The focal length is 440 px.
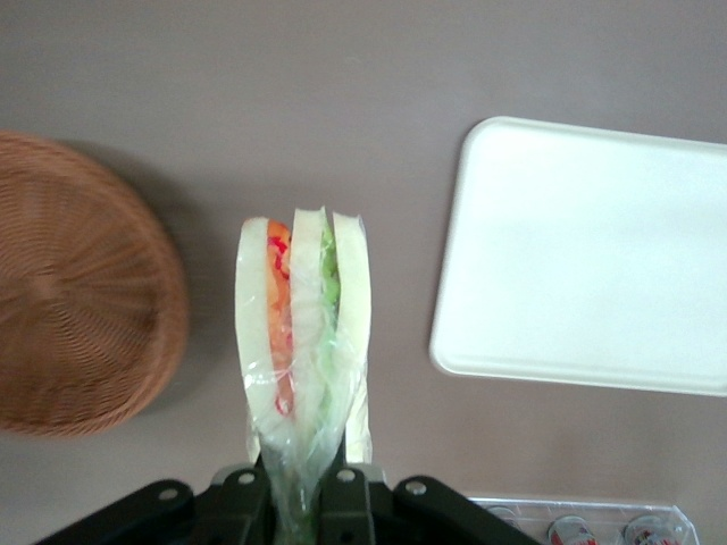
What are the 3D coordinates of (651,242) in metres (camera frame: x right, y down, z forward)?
(0.294, -0.037, 0.452)

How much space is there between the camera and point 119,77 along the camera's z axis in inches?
15.65

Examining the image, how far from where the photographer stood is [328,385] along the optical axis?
0.131m

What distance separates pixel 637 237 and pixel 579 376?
0.530 feet

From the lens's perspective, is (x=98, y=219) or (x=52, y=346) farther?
(x=52, y=346)

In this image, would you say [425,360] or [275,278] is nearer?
[275,278]

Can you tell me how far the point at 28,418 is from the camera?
432mm

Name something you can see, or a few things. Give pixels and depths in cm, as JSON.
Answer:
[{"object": "cream tray", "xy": [592, 257], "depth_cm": 45.4}, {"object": "reddish-brown wicker basket", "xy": [74, 291], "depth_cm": 43.5}, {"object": "wrapped sandwich", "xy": [302, 329], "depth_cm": 13.9}]

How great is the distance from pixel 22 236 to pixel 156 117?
17.4cm

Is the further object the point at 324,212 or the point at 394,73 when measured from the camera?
the point at 394,73

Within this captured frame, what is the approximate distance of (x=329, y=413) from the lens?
0.420ft

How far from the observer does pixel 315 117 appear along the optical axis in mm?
412

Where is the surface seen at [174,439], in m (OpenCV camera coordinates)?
(-0.218, 0.183, 0.497)

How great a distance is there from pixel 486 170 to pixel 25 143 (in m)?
0.405

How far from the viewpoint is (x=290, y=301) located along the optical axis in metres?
0.144

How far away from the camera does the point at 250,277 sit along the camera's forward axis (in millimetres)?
150

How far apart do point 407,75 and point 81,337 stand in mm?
414

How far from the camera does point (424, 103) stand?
41.2cm
